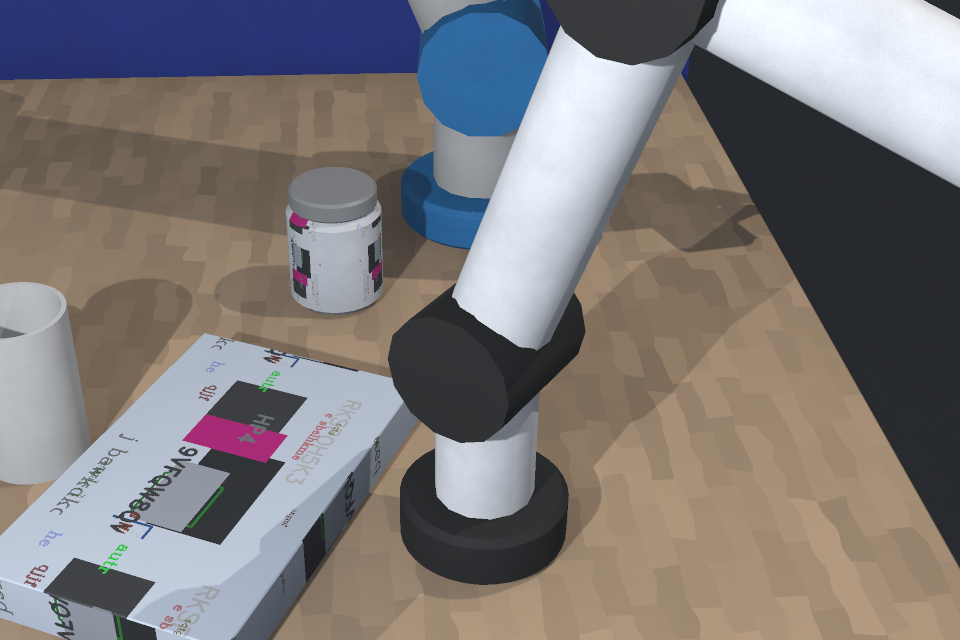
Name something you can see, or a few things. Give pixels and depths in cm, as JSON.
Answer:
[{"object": "jar", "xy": [334, 240], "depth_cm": 95.4}]

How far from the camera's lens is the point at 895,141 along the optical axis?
0.538m

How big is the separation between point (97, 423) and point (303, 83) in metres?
0.580

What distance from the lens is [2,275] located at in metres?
1.034

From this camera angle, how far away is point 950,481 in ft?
7.447

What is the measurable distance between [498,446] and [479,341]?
0.083 meters

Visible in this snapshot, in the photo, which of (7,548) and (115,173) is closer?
(7,548)

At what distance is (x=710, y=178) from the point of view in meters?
1.199

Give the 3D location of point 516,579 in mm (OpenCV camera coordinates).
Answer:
(21, 149, 757)

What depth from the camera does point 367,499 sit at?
82.0 centimetres

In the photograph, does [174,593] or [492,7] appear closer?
[174,593]

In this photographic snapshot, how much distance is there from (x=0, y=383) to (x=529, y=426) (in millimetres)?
316

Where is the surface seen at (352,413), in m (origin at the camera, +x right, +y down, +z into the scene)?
(-0.081, 0.059, 0.839)

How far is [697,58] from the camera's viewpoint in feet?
12.686

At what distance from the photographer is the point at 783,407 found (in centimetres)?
90.9

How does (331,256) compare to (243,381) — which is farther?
(331,256)

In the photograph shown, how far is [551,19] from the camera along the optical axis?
1374 millimetres

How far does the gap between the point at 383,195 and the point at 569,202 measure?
1.828 feet
